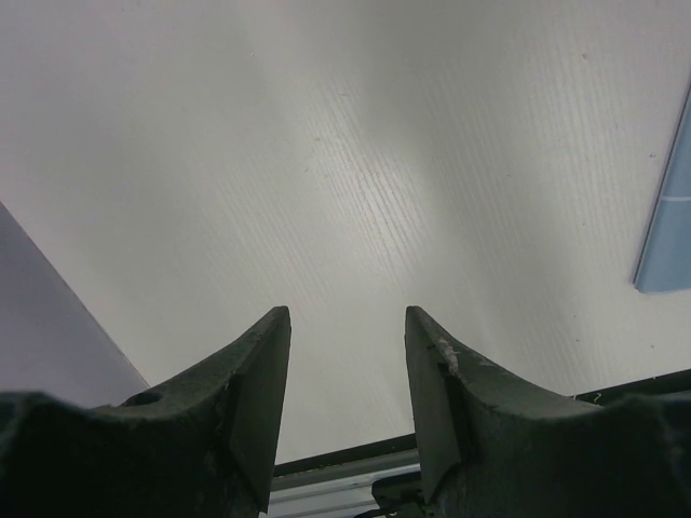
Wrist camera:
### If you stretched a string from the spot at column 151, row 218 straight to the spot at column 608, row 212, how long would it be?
roughly 33.9 cm

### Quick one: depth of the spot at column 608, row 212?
It's 29.1 cm away.

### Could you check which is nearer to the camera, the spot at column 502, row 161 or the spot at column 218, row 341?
The spot at column 502, row 161 sits closer.

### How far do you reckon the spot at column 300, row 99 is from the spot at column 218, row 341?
Roughly 22.4 cm.

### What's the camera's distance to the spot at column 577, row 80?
Depth: 25.6 cm.

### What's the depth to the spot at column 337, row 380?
The spot at column 337, row 380 sits about 38.5 cm away.

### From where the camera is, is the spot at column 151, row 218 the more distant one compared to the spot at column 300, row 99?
Yes.

